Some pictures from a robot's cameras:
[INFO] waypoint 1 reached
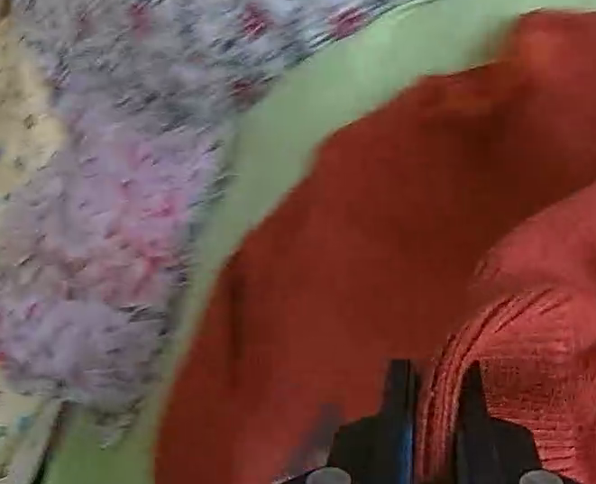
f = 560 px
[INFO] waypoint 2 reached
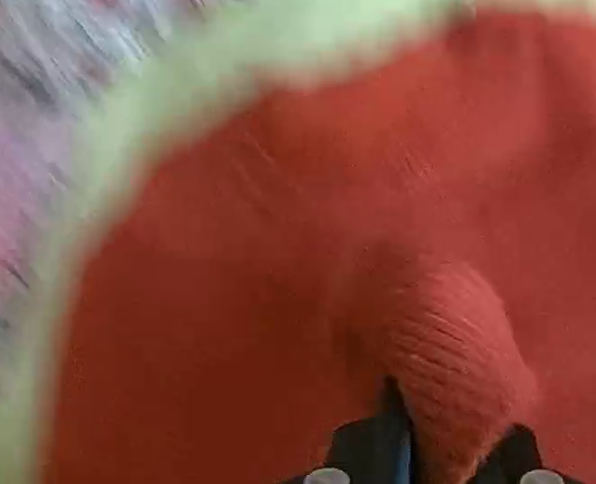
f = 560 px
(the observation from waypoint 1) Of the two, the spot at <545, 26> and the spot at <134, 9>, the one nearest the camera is the spot at <545, 26>.
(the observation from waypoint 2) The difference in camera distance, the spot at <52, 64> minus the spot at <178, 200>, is 0.157 m.
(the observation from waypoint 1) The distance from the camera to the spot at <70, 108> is 0.668 m.
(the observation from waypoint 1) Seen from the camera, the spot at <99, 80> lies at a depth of 0.656 m.
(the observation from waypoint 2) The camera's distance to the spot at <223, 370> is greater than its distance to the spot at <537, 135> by 0.070 m.
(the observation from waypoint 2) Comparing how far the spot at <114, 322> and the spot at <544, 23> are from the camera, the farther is the spot at <114, 322>.
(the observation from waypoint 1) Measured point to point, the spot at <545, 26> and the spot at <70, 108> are 0.591 m apart.
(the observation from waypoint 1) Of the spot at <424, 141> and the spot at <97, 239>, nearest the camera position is the spot at <424, 141>.
